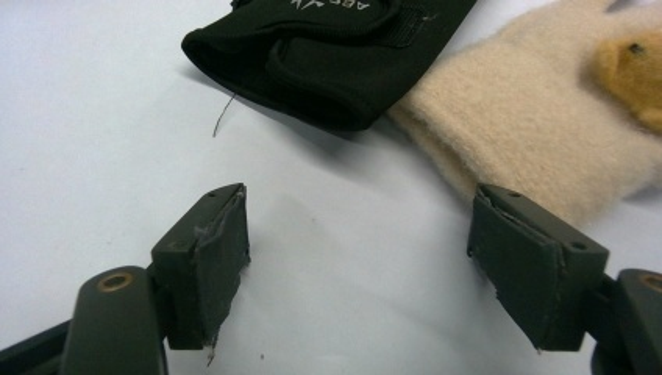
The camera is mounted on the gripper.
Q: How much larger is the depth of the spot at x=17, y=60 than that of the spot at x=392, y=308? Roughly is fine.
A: ~2 inches
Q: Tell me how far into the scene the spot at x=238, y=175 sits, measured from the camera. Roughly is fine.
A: ~5 inches
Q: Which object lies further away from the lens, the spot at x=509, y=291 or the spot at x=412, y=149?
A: The spot at x=412, y=149
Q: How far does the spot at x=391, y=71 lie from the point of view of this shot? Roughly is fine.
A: ~5 inches
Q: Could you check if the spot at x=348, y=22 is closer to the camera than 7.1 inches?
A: Yep
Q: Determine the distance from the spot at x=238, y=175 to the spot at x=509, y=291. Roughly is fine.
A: ~4 inches
